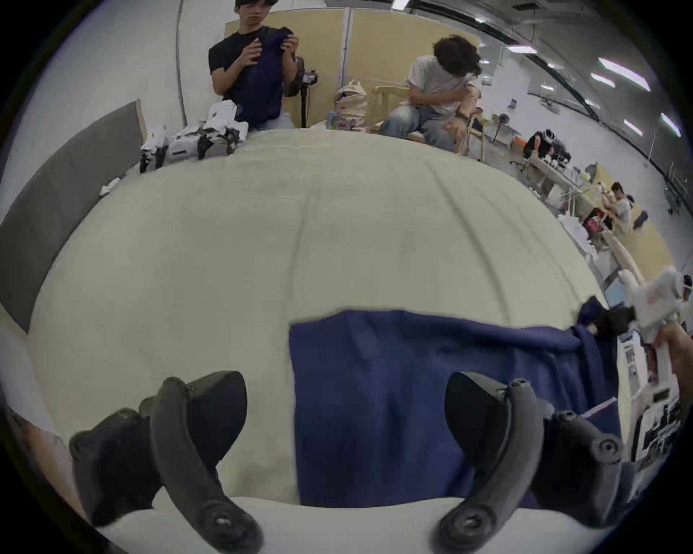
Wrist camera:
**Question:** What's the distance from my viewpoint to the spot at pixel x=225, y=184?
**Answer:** 37.5 centimetres

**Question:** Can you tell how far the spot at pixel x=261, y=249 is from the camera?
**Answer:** 25.7 centimetres

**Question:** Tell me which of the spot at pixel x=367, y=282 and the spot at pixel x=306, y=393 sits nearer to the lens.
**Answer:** the spot at pixel x=306, y=393

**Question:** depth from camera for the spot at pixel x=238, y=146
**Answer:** 55.7 centimetres

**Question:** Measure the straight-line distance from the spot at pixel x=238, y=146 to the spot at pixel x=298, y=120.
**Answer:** 107.8 centimetres

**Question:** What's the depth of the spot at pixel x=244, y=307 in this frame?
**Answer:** 20.4 centimetres

